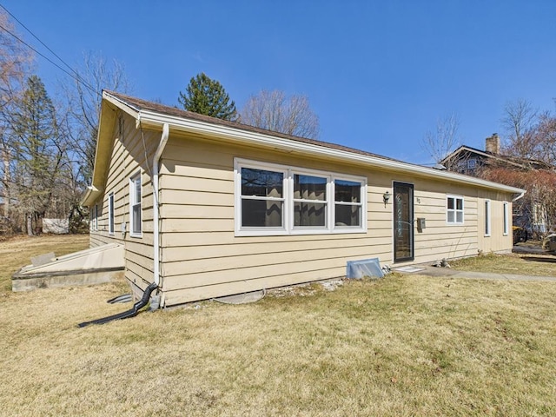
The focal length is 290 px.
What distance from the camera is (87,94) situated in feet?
68.9

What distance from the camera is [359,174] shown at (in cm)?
614

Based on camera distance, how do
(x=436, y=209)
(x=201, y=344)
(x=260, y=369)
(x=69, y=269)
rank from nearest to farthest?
1. (x=260, y=369)
2. (x=201, y=344)
3. (x=69, y=269)
4. (x=436, y=209)

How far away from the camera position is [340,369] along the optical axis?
2.41 metres

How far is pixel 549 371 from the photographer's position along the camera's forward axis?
7.72 ft

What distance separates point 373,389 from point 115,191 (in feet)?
23.3

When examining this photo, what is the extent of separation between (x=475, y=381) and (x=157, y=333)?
300 centimetres

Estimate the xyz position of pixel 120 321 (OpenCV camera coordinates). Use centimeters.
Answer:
(-197, 140, 360)

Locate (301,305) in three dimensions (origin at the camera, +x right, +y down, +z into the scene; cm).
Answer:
(33, 141, 420)

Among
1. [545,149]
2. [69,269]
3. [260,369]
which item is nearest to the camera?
[260,369]

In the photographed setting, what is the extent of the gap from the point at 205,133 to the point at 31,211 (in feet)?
76.8

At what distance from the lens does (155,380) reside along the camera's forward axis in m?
2.26

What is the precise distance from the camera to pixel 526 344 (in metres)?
2.87

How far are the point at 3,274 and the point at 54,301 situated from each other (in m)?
4.16

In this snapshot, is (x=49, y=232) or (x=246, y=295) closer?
(x=246, y=295)

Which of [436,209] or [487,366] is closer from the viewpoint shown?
[487,366]

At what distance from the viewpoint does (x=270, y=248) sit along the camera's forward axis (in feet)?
15.8

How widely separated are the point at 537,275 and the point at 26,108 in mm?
28438

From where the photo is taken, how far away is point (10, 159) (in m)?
19.0

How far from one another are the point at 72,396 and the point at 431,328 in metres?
3.42

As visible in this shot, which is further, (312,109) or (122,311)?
(312,109)

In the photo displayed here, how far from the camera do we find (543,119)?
59.9ft

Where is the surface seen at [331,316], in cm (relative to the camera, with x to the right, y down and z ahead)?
(69, 139, 371)
